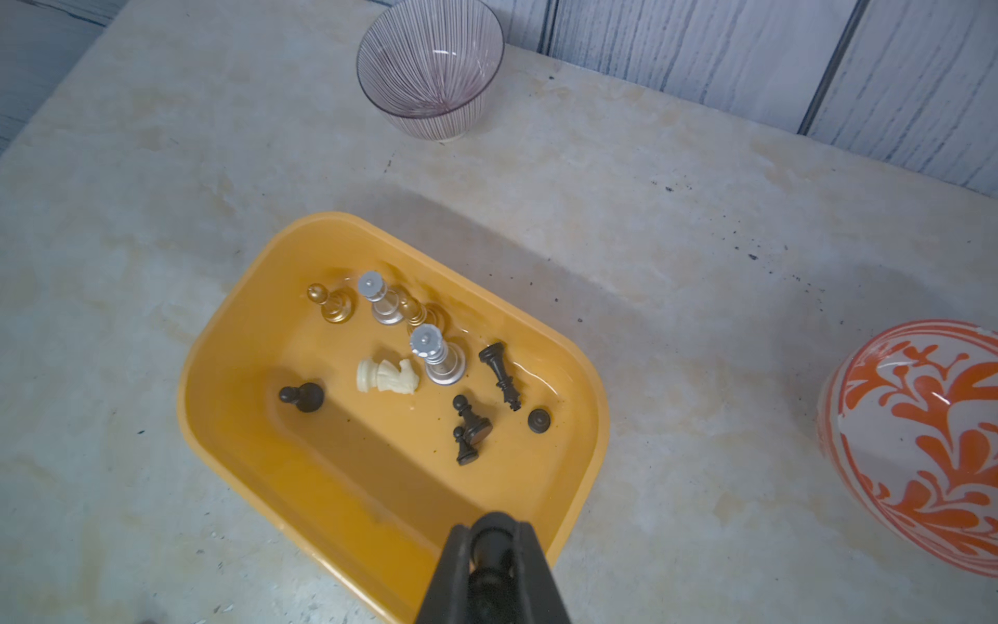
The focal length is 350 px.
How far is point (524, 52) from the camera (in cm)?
33.6
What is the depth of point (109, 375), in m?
0.296
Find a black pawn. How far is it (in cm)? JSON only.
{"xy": [306, 397], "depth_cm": 25.9}
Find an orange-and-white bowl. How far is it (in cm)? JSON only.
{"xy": [889, 445], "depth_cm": 21.5}
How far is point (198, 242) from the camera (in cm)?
32.2
